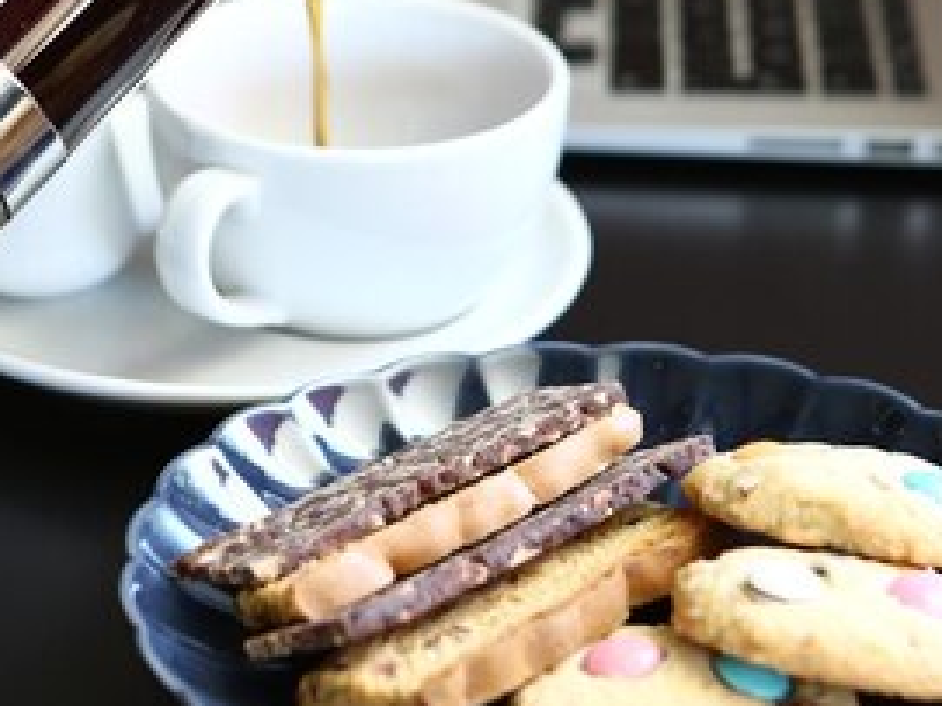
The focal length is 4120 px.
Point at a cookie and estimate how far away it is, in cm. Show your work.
Location: (488, 554)
Edge pixels: (255, 659), (710, 443)
Size in pixels = sqrt((710 - 255)^2 + (659 - 443)^2) = 504 px
Actual size ≈ 9.9 cm
Distance from the camera = focal length * actual size / size in pixels = 4120 * 9.9 / 504 = 80.9 cm
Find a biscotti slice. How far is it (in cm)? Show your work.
Location: (394, 485)
Edge pixels: (182, 579), (616, 384)
Size in pixels = sqrt((616 - 182)^2 + (579 - 384)^2) = 476 px
Actual size ≈ 9.5 cm
Distance from the camera = focal length * actual size / size in pixels = 4120 * 9.5 / 476 = 82.2 cm
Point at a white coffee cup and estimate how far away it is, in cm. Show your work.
Location: (377, 168)
Edge pixels: (165, 206), (568, 102)
Size in pixels = sqrt((568 - 165)^2 + (206 - 102)^2) = 416 px
Actual size ≈ 9.5 cm
Distance from the camera = focal length * actual size / size in pixels = 4120 * 9.5 / 416 = 94.1 cm
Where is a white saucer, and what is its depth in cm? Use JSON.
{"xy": [238, 359], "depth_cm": 93.6}
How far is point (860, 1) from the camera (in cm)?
113.8
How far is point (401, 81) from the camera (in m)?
1.000
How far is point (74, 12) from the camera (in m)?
0.843
